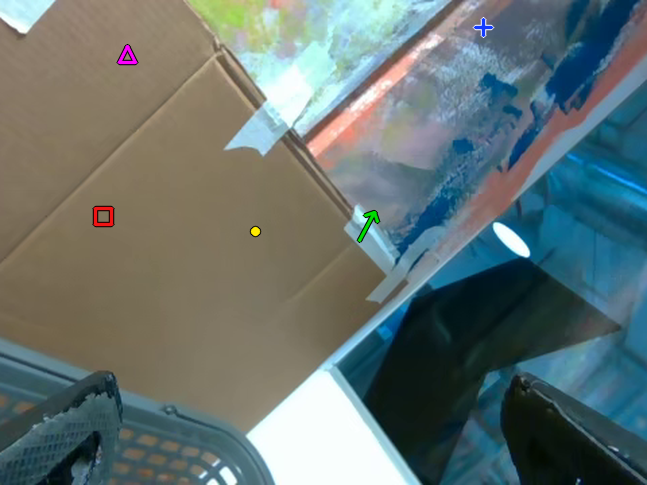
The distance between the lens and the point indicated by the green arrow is 71 cm.
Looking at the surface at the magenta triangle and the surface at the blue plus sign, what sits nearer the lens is the surface at the magenta triangle.
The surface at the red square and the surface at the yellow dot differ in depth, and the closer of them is the surface at the red square.
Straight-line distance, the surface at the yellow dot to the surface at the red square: 20 cm.
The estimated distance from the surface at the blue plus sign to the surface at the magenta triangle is 47 cm.
